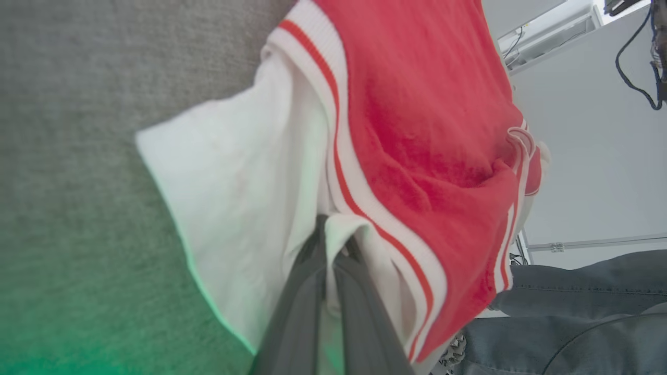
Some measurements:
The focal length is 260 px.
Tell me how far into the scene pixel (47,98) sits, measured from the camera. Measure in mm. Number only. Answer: 49
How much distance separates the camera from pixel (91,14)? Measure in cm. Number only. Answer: 5.4
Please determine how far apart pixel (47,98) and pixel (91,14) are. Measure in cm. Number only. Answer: 2.2
